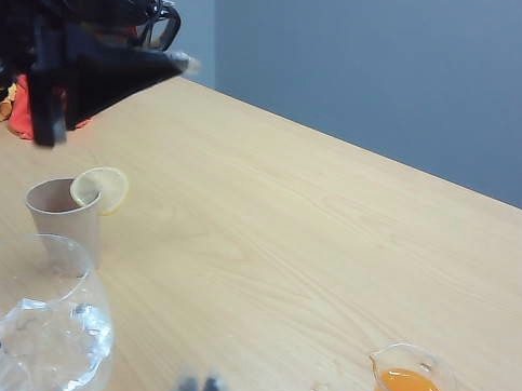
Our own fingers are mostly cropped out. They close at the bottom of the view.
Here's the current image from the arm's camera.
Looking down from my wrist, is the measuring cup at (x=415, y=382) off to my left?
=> No
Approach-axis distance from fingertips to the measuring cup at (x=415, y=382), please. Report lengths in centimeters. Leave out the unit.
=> 19.0
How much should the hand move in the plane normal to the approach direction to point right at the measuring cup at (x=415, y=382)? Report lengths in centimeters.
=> right: 13.5, then down: 23.9
